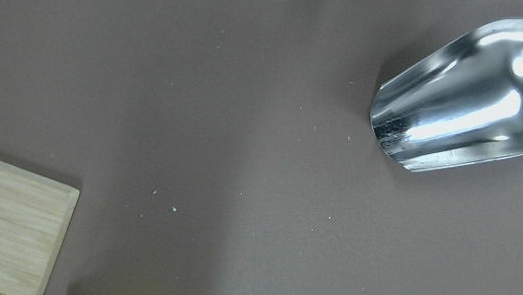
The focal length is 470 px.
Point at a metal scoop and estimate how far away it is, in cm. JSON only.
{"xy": [495, 95], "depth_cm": 34.2}
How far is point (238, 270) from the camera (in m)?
0.36
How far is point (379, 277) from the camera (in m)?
0.36
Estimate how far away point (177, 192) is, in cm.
35.4
